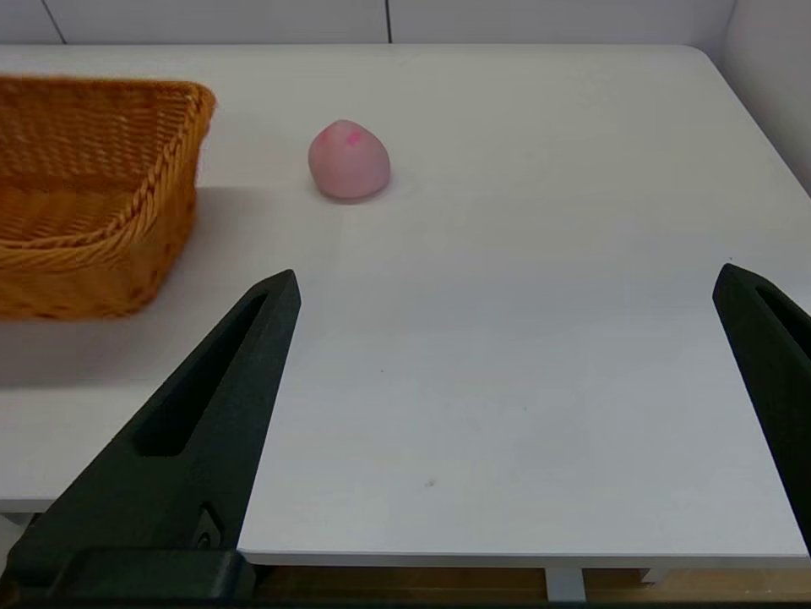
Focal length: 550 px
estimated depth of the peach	414 millimetres.
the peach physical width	62 millimetres.
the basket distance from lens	430 millimetres.
